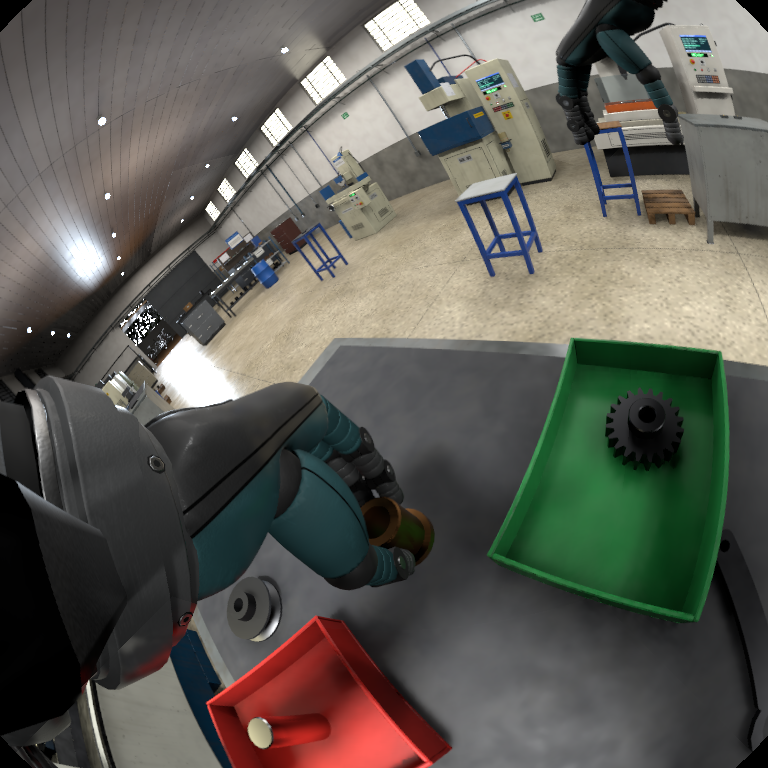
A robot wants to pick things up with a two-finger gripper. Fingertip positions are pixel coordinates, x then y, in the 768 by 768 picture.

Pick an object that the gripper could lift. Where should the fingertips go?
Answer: [[281, 705], [296, 756]]

